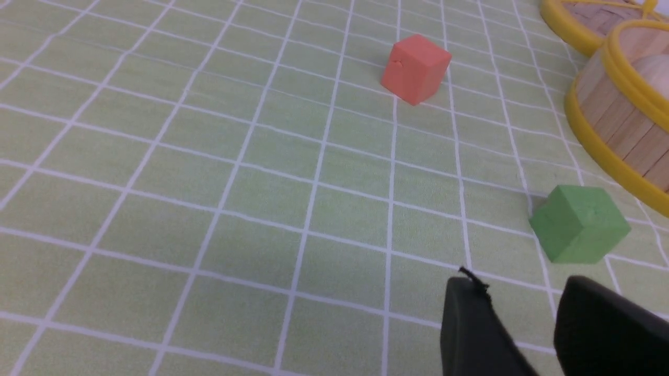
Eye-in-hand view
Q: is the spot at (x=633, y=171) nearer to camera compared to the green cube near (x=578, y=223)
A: no
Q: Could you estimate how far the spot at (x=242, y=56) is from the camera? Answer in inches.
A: 14.1 inches
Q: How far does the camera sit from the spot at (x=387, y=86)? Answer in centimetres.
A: 37.4 centimetres
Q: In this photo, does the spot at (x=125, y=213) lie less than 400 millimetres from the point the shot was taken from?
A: yes
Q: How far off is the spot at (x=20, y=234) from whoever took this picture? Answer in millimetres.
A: 211 millimetres
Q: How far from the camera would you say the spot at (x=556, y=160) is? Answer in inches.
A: 14.5 inches
